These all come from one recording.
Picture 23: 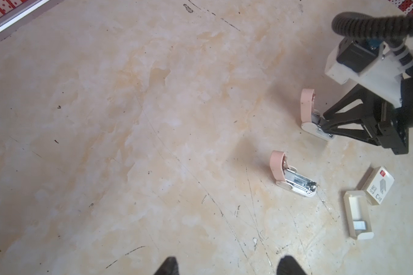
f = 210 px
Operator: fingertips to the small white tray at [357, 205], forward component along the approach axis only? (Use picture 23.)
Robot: The forward offset of the small white tray at [357, 205] from the gripper's fingertips along the approach axis is 7.5 inches.
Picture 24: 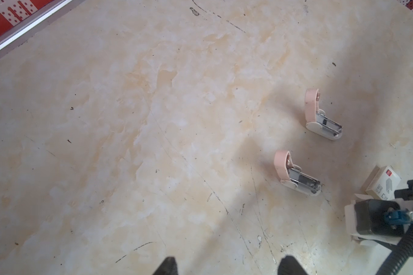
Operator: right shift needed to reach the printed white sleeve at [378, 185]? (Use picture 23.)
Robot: yep
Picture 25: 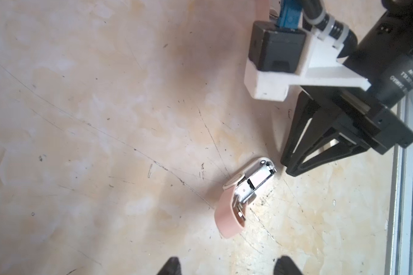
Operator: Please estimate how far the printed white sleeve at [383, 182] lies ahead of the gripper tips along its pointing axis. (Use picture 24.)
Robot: Ignoring sideways offset, the printed white sleeve at [383, 182] is ahead of the fingertips along the gripper's axis by 8.3 inches.
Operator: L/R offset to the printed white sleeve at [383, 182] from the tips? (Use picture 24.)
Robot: Relative to the jaws, the side-to-side position of the printed white sleeve at [383, 182] is 9.9 inches to the right.
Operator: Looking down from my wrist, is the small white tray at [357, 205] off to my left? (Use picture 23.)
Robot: nope
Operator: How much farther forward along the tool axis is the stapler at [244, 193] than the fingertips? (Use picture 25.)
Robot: Moving straight along its axis, the tool tip reaches the level of the stapler at [244, 193] after 4.2 inches.
